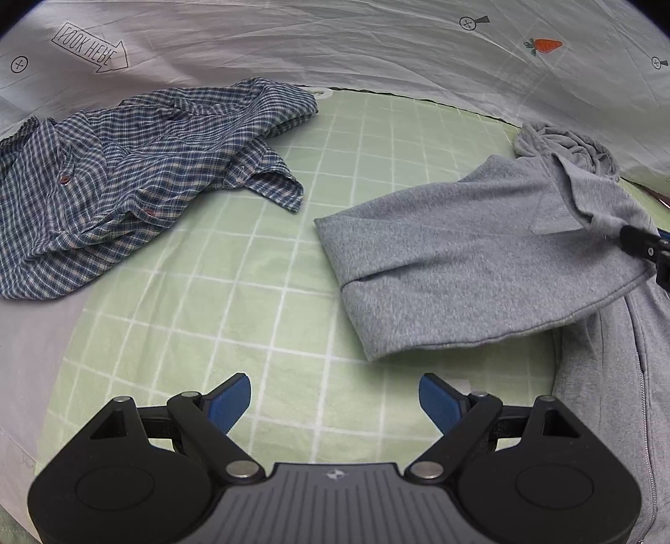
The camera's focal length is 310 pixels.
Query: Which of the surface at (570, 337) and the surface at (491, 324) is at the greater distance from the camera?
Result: surface at (570, 337)
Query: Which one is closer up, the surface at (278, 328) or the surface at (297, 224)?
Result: surface at (278, 328)
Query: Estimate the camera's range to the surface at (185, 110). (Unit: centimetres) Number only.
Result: 31.8
